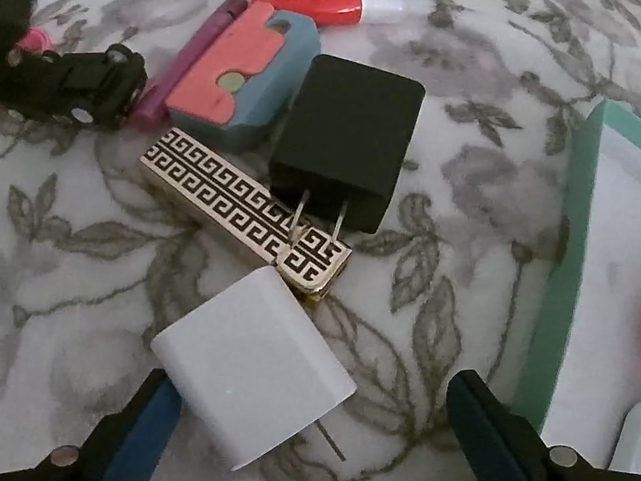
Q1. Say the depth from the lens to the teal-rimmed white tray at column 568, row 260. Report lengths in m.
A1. Estimated at 0.120 m.

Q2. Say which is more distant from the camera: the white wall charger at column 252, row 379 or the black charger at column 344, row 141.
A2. The black charger is more distant.

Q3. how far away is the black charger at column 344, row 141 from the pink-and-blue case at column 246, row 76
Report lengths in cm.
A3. Around 5.4 cm, point to point.

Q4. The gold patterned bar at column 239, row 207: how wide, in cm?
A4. 2.0 cm or so.

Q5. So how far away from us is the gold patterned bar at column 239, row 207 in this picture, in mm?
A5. 128 mm or so.

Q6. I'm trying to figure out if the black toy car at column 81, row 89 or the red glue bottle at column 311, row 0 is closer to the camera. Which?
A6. the black toy car

